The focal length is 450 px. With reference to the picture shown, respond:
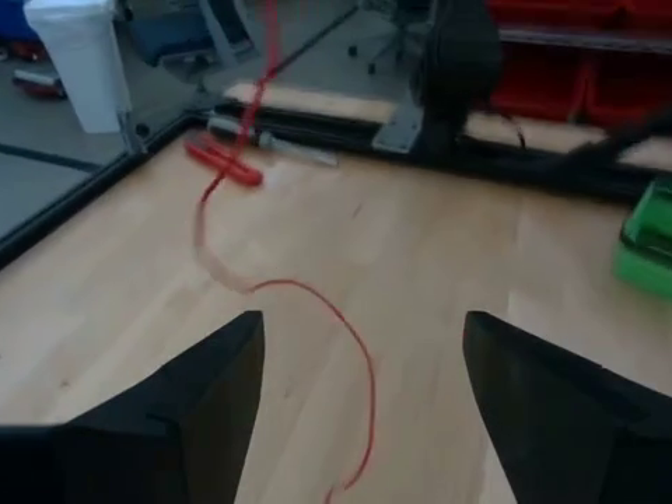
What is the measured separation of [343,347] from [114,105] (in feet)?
8.05

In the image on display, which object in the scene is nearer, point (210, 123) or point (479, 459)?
point (479, 459)

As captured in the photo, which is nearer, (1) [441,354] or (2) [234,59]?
(1) [441,354]

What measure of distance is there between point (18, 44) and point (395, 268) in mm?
3660

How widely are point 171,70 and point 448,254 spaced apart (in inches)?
74.35

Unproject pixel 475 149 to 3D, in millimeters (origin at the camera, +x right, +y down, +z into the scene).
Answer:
(176, -130, 579)

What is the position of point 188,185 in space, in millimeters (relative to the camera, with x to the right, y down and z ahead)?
(-182, -82, 555)

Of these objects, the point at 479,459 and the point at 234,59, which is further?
the point at 234,59

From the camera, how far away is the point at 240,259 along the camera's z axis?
451 millimetres

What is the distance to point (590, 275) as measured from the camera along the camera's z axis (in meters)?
0.43

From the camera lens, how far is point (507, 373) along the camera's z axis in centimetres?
8.6

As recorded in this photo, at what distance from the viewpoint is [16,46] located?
9.947 ft

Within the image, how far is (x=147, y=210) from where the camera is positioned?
51.7 centimetres

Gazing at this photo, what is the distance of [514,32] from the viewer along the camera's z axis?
164.1 cm

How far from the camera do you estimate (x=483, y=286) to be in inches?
16.64

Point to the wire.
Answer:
(373, 380)

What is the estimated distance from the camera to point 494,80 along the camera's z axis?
19.17 inches

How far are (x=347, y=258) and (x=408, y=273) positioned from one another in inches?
2.41
